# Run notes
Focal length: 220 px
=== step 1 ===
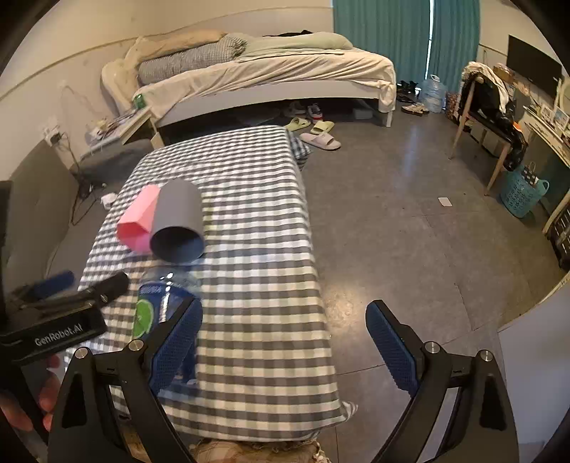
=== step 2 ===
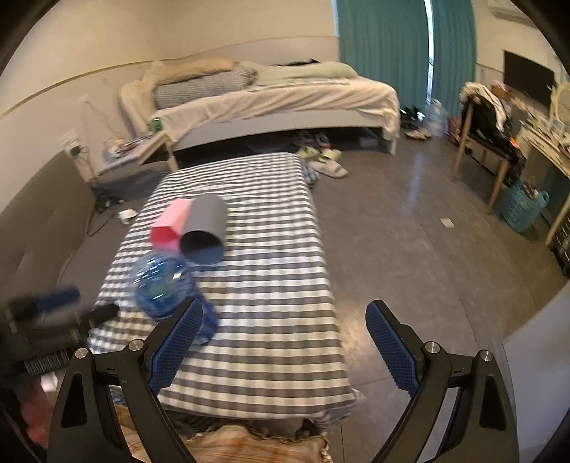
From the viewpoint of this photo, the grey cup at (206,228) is 279 mm away.
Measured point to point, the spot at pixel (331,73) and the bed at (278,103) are 776 mm apart.
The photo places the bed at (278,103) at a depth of 1367 mm.
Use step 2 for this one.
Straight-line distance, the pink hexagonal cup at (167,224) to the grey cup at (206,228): 83 mm.
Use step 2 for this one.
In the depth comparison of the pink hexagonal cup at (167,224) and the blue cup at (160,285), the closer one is the blue cup.
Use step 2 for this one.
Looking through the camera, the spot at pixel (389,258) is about 910 mm away.
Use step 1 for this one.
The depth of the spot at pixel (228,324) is 216 mm.
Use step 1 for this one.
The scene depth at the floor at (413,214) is 939 mm.
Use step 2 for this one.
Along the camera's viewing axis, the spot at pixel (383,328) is 87 mm out.
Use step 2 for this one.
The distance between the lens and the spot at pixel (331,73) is 1583 mm.
